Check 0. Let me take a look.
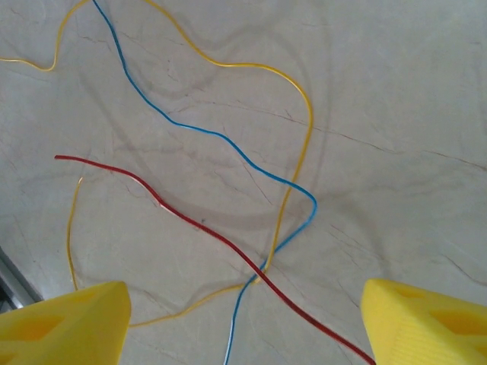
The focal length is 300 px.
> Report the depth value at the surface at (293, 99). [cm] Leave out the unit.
17.3
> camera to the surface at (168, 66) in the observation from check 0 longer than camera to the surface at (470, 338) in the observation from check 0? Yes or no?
Yes.
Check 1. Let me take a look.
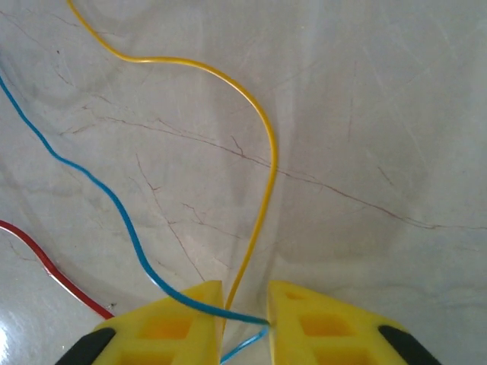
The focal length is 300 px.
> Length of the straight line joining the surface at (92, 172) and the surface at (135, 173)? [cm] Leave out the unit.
2.4
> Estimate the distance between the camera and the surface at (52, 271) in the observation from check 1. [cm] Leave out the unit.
13.9
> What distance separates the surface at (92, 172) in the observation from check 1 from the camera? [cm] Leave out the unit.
12.8
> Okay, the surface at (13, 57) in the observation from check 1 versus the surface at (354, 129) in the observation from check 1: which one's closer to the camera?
surface at (354, 129) in the observation from check 1
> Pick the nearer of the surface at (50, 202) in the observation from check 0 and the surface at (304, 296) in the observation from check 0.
surface at (304, 296) in the observation from check 0
